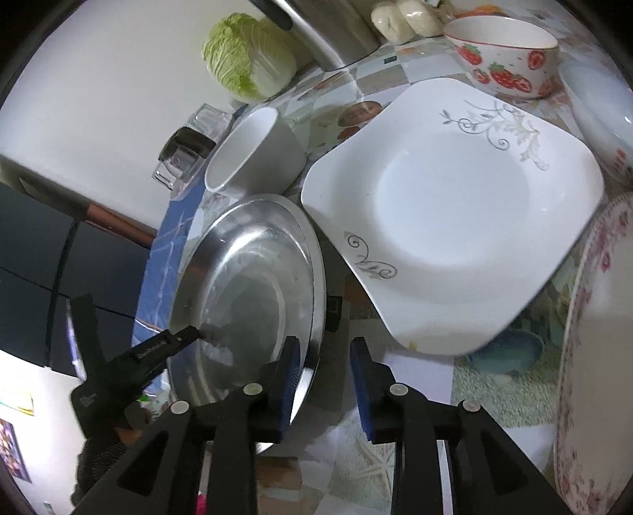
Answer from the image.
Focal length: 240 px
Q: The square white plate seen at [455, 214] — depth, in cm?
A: 12.5
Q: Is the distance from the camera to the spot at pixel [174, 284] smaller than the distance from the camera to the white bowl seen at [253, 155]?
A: no
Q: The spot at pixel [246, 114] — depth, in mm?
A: 442
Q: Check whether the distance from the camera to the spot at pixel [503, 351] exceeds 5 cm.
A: yes
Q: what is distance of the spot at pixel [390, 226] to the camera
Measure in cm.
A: 14.9
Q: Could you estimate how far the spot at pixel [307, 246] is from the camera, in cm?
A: 15.3
